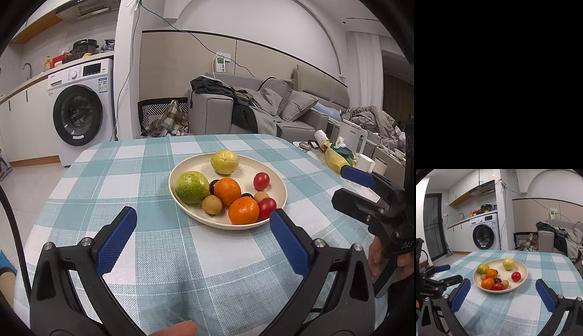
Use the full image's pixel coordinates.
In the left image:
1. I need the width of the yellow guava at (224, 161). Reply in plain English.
My estimate is 0.050 meters.
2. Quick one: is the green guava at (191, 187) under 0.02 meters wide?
No.
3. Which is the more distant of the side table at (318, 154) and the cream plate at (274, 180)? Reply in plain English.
The side table.
